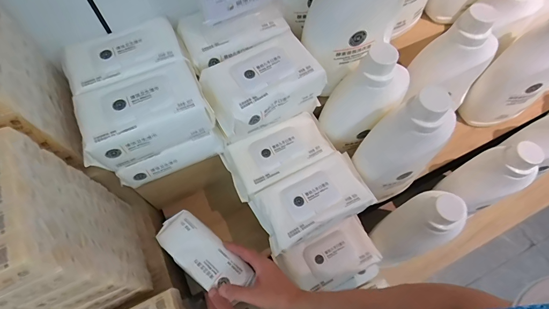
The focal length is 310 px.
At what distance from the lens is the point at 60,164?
1.383ft

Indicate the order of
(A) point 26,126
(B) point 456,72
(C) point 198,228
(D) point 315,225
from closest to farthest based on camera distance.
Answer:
(A) point 26,126
(D) point 315,225
(C) point 198,228
(B) point 456,72

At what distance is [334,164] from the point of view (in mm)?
550

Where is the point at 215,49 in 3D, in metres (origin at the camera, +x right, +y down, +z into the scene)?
(-0.101, -0.180, 0.525)

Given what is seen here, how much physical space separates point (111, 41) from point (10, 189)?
0.293 meters

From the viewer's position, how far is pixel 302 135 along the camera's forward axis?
0.579 metres

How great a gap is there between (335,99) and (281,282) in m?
0.333

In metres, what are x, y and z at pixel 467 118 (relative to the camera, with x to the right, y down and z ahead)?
(0.493, -0.093, 0.783)

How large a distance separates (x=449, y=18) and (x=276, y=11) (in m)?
0.452

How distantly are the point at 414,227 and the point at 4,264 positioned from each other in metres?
0.572

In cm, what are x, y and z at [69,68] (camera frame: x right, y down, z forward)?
(-32.2, -13.5, 48.3)

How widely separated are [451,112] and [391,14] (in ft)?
0.649

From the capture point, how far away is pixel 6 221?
299 mm

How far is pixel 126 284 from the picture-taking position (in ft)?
1.527

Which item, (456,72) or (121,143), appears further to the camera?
(456,72)

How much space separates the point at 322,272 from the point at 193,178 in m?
0.336

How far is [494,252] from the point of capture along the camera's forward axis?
1.570 m

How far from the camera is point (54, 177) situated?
0.398m

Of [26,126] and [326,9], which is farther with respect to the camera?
[326,9]

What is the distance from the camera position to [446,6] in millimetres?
706

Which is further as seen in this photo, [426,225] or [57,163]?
[426,225]

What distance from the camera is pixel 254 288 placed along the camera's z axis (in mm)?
484

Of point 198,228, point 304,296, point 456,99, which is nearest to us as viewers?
point 304,296
